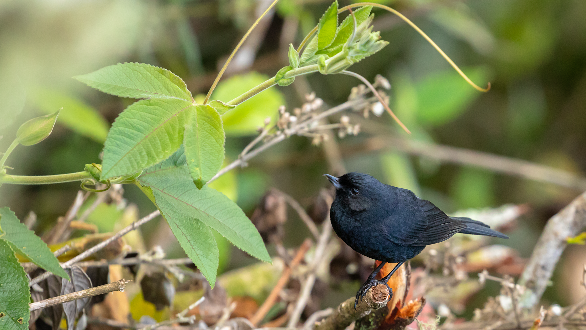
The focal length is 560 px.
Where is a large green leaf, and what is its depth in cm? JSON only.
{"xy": [203, 207], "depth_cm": 32.6}
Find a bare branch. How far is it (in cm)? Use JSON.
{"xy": [285, 135], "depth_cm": 42.0}
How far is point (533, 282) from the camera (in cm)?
47.7
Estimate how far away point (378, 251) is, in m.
0.363
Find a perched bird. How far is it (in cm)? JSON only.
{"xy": [390, 223], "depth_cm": 37.9}
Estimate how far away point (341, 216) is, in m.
0.381
